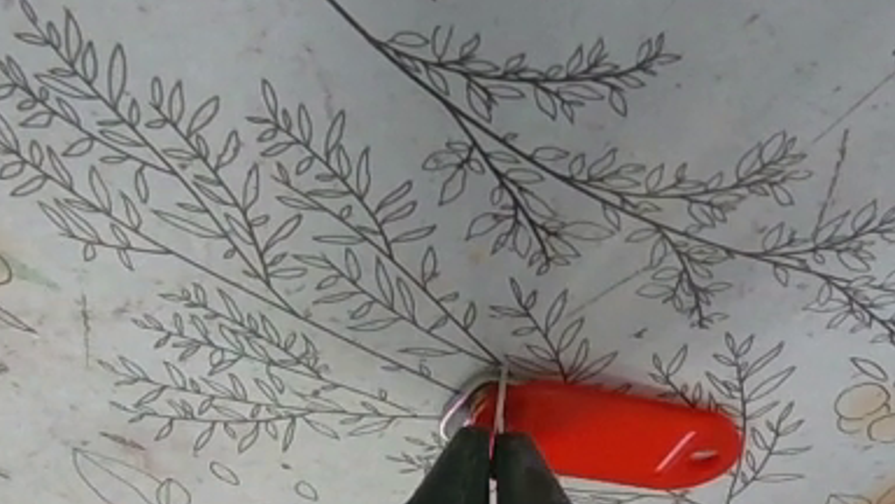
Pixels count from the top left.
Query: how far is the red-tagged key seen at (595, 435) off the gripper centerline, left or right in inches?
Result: 0.7 to the right
